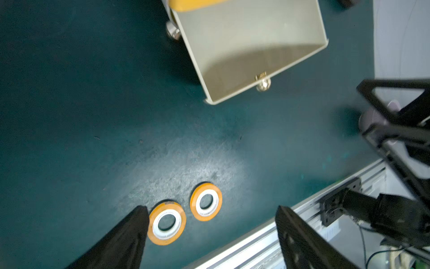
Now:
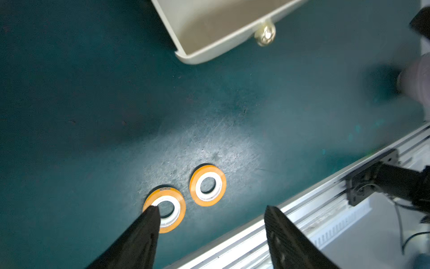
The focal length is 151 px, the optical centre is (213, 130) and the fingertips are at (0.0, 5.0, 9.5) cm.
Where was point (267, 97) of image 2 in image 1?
[259, 127]
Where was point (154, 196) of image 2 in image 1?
[159, 209]
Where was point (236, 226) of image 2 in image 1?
[227, 241]
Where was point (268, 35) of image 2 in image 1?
[265, 84]
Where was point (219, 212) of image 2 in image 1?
[213, 227]
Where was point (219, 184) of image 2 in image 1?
[215, 201]
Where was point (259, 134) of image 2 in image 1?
[251, 158]
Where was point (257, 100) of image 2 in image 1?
[250, 129]
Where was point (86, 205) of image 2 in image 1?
[96, 214]
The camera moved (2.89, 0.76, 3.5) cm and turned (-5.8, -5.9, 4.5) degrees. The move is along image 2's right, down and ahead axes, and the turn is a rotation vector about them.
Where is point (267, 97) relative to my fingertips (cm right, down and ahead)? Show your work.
In image 1: (259, 127)
Lens distortion: small, but non-square pixels can throw off triangulation
Depth ≈ 23.9 cm
Right of the camera ≈ 8.7 cm
Down from the camera ≈ -5.0 cm
From the fingertips = (right, down, depth) − fingertips = (8.7, -5.0, 23.9) − (0.0, 5.0, 9.5) = (8.7, -10.0, 14.4) cm
Is that point where the fingertips would close? no
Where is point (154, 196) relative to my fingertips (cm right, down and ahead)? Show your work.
In image 1: (159, 209)
Lens distortion: small
Without the rotation = (159, 209) rotated by (5.8, 5.9, -4.5) degrees = (183, 192)
Shift in x = 183 − 154 = 29 px
Pixels from centre = 183 − 213 = -30 px
Depth = (focal length × move right − pixels from centre × move ahead) ÷ shift = (151 × 2.89 − (-30) × 3.5) ÷ 29 = (436.39 − (-105)) ÷ 29 = 541.39 ÷ 29 = 18.7 cm
Right of the camera ≈ -7.3 cm
Down from the camera ≈ 7.7 cm
From the fingertips = (right, down, depth) − fingertips = (-7.3, 7.7, 18.7) − (0.0, 5.0, 9.5) = (-7.3, 2.7, 9.2) cm
Is that point where the fingertips would close? no
